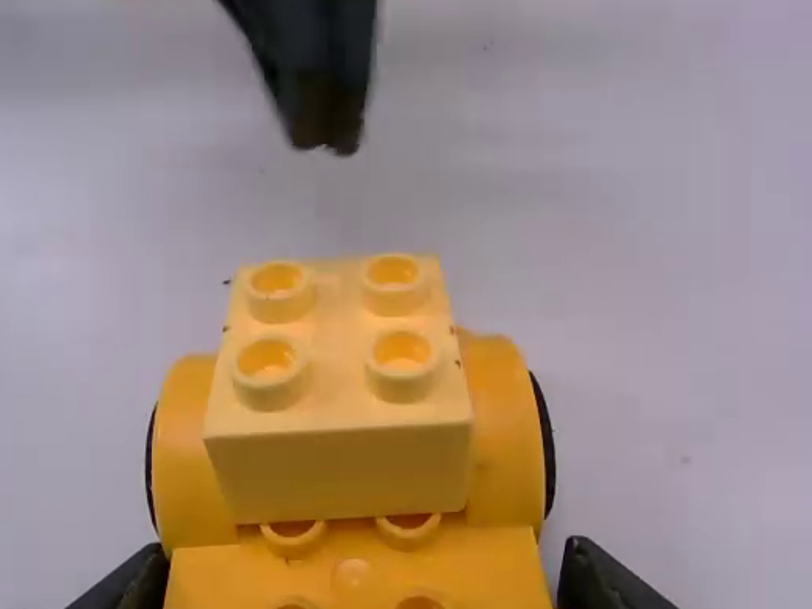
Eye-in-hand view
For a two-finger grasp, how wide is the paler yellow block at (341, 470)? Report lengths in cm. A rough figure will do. About 3 cm
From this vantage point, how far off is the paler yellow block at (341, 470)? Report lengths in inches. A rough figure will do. About 3 in
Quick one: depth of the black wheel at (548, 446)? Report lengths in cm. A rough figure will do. About 9 cm
